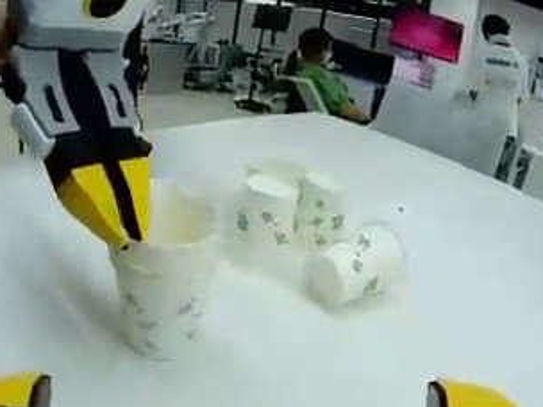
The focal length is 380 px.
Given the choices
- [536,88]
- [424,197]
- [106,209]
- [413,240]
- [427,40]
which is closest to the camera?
[106,209]

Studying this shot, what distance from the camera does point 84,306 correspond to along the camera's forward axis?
0.281 m

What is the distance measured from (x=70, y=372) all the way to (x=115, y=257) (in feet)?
0.316

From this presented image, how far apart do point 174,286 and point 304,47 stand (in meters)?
2.175

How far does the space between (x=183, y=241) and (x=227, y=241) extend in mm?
166

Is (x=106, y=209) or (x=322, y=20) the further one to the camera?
(x=322, y=20)

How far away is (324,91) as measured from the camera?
208.7 centimetres

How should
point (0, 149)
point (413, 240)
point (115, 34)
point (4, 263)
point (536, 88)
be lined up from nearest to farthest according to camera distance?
point (115, 34) < point (4, 263) < point (413, 240) < point (0, 149) < point (536, 88)

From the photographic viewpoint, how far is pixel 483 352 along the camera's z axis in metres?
0.316

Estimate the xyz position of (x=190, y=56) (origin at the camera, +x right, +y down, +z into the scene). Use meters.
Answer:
(-1.143, -2.137, 5.064)

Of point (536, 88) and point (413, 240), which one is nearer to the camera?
point (413, 240)

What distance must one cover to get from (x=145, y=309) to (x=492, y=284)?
44.3 cm

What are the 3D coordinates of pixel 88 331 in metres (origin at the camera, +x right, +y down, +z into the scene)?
(-0.140, 0.100, 0.256)

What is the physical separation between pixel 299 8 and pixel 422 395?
18.799 feet

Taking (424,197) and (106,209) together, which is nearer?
(106,209)

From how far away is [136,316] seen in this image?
0.230 meters

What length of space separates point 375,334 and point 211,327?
0.490 feet

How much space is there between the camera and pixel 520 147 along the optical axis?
2364 millimetres

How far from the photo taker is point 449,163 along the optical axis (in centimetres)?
106.0

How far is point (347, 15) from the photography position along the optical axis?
4.963 metres

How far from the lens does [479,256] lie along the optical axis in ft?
1.688

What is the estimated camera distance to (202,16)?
4.985 meters

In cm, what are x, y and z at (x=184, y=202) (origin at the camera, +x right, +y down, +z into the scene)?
(-5.9, 0.0, 25.4)
